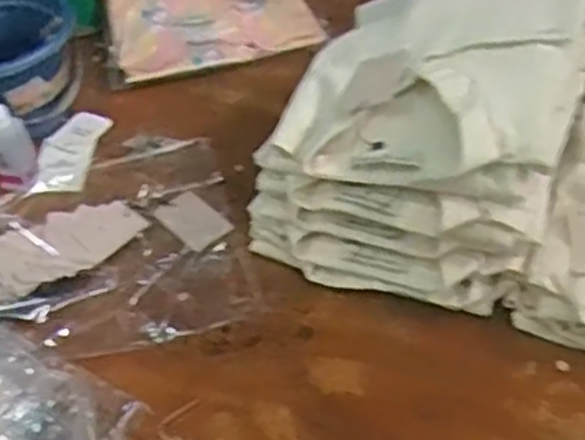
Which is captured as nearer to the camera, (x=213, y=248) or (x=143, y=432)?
(x=143, y=432)

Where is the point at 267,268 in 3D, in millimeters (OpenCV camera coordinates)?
(-25, 48, 831)

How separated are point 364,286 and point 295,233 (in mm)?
84

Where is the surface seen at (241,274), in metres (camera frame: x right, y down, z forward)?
(-0.051, 0.053, 0.825)

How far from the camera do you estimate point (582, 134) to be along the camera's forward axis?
0.87 m

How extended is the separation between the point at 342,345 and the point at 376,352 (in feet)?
0.11

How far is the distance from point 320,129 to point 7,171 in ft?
1.20

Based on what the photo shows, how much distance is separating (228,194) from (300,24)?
1.002 feet

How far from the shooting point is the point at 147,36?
3.569ft

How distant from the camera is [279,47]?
1.08 metres

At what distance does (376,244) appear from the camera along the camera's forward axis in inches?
31.00

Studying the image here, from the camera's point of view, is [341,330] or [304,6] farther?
[304,6]

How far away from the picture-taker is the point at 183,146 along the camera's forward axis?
37.40 inches

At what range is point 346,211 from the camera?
77.6 centimetres

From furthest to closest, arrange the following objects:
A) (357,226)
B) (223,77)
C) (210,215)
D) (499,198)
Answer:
(223,77), (210,215), (357,226), (499,198)

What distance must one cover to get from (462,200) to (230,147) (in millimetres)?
314

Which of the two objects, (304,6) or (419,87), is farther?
(304,6)

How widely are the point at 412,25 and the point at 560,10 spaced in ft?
0.46

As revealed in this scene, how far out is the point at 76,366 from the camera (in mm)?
751

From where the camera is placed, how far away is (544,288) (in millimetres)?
736

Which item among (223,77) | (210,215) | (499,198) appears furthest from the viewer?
(223,77)

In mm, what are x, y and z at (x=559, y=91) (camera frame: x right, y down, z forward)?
(235, -113, 743)

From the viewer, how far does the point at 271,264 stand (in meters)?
0.83
